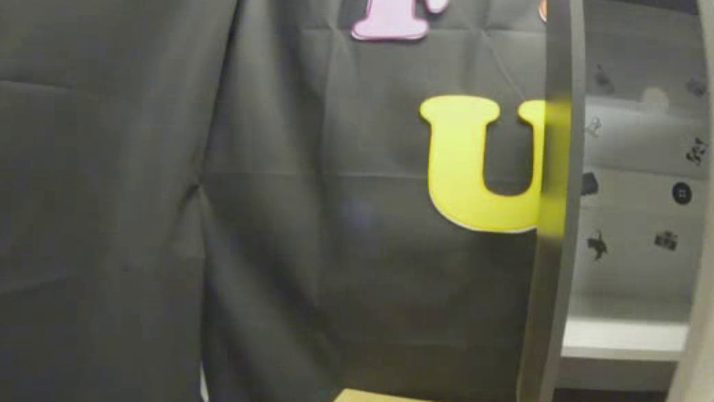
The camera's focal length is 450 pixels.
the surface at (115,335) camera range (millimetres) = 729
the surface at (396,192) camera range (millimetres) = 899
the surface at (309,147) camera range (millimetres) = 949
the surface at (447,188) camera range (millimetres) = 866
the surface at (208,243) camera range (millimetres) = 973
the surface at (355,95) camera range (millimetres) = 939
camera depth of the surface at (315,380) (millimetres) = 928
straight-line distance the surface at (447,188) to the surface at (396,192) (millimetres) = 105
